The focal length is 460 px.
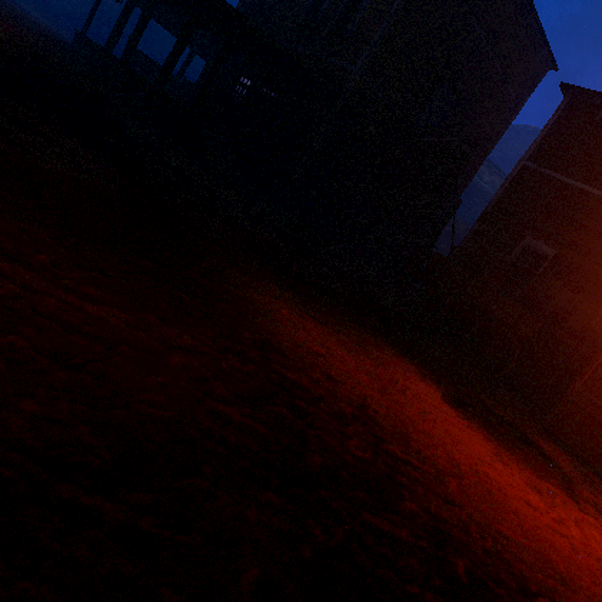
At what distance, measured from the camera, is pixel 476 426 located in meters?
5.32

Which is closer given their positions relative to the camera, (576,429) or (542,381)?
(576,429)

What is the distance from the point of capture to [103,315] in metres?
2.73

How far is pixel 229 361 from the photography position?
10.1ft

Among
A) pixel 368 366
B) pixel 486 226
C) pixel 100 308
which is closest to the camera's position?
pixel 100 308

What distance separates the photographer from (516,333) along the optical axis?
8986 mm

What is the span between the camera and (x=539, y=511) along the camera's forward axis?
3.90m

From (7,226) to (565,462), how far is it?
24.3 ft

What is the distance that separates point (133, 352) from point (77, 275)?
784 mm

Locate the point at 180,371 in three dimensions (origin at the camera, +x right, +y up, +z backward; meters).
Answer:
(-0.65, -0.41, -2.64)

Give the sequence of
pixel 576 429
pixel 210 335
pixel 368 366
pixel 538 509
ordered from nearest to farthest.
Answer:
pixel 210 335, pixel 538 509, pixel 368 366, pixel 576 429

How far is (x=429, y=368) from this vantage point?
691 centimetres

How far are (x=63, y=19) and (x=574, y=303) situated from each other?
169 ft

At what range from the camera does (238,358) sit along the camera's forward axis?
10.5 feet

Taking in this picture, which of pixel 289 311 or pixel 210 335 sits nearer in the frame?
pixel 210 335

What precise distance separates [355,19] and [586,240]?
10593mm

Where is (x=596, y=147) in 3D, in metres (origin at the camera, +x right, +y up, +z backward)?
(7.39, 3.77, -10.81)

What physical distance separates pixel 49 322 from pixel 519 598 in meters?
2.94

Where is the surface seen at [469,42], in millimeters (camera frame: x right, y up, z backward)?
(6106, 9135, -16386)

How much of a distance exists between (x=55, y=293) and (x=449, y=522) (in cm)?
269

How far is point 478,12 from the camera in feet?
52.3

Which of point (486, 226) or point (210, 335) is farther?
point (486, 226)

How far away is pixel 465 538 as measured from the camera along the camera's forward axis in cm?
267
